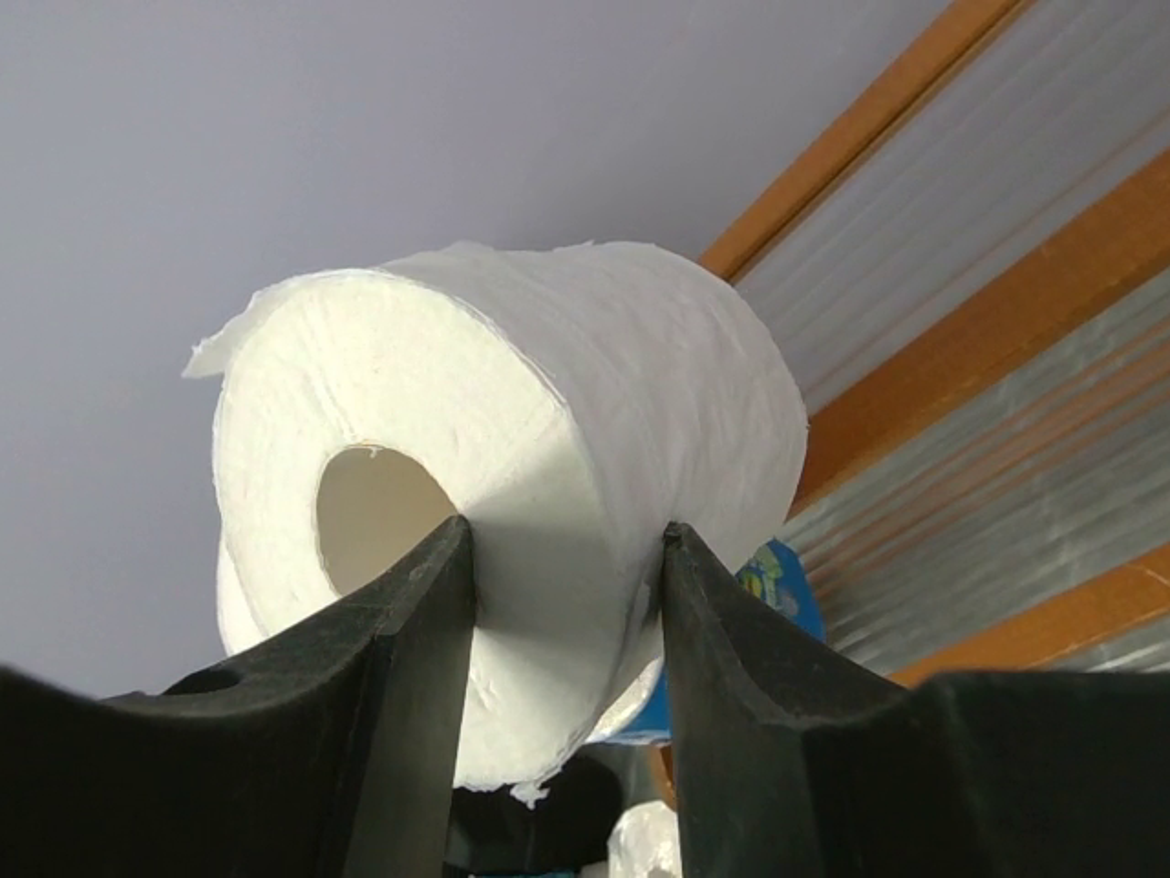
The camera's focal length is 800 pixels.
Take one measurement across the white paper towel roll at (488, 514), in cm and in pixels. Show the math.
Physical size ~ 13.6 cm
Edges: (222, 551), (798, 472)
Size in the image = sqrt((798 - 222)**2 + (551 - 472)**2) = 581 px
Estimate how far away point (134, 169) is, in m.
0.303
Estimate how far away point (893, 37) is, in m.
0.335
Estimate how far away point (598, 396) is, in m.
0.134
